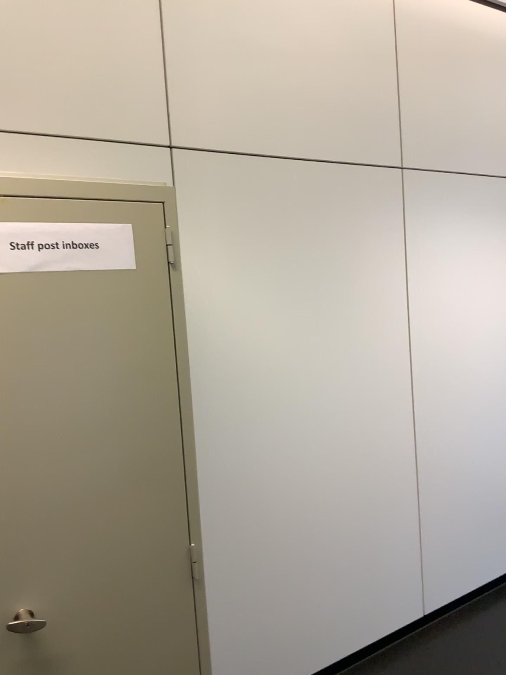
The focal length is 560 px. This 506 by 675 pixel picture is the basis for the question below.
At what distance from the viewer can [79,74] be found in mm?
1744

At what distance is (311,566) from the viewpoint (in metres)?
2.28

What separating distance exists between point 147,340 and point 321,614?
1.59 meters

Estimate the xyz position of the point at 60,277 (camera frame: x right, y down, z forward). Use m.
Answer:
(-0.42, -0.12, 1.24)

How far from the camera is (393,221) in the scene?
251cm

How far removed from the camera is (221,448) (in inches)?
80.7

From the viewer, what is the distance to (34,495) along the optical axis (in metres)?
1.22

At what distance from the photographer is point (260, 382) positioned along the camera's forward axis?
2137mm

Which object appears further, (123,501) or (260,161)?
(260,161)

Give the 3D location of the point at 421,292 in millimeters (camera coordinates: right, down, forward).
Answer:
(794, -175, 2619)

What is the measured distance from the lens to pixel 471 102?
9.13ft

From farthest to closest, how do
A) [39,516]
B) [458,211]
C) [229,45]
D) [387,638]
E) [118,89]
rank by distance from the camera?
1. [458,211]
2. [387,638]
3. [229,45]
4. [118,89]
5. [39,516]

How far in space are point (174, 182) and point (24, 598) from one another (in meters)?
1.32

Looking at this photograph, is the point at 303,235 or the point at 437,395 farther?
the point at 437,395

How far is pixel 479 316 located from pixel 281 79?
4.94 feet

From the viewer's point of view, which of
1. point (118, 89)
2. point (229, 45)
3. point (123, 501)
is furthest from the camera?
point (229, 45)

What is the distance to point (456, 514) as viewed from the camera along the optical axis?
2768mm

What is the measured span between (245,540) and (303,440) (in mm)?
442

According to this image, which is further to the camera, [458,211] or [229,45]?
[458,211]

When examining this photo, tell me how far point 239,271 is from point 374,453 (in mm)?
1035

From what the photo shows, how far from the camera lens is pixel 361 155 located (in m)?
2.39

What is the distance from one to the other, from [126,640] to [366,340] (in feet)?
5.01

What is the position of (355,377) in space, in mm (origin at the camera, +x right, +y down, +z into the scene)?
(445, 201, 2402)
